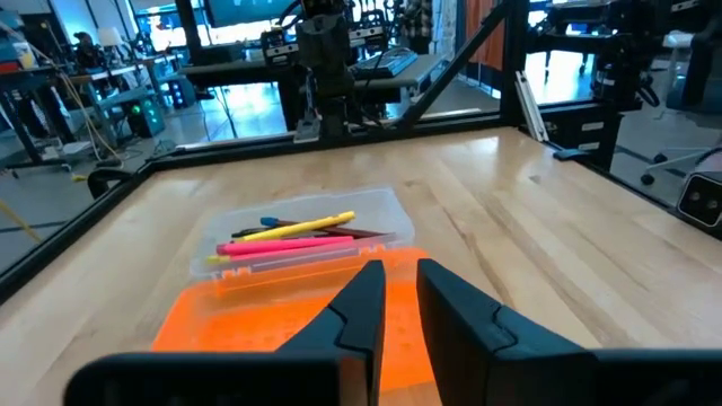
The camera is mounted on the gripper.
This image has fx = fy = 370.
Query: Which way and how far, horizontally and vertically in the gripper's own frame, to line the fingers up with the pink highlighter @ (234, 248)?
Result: To center the pink highlighter @ (234, 248) on the tool axis, the gripper moves 0.15m left and 0.11m down.
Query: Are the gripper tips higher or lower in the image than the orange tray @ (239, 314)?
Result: The gripper tips are higher in the image.
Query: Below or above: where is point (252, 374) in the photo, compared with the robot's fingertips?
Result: In the photo, point (252, 374) is below the robot's fingertips.
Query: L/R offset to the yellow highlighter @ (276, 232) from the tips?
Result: The side-to-side move that centers the gripper on the yellow highlighter @ (276, 232) is 0.11m left.
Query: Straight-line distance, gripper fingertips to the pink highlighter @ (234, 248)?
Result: The distance from the fingertips to the pink highlighter @ (234, 248) is 0.30m.
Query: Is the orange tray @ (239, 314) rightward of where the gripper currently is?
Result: No.
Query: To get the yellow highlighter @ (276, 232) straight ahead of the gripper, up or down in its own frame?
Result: To aim directly at the yellow highlighter @ (276, 232), the end effector must shift, in its own frame, down.
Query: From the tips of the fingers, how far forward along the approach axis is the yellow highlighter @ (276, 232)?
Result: The approach depth from the fingertips to the yellow highlighter @ (276, 232) is about 0.27m.
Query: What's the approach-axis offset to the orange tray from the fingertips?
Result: Looking down the gripper's axis, the fingertips are behind the orange tray by 0.17m.
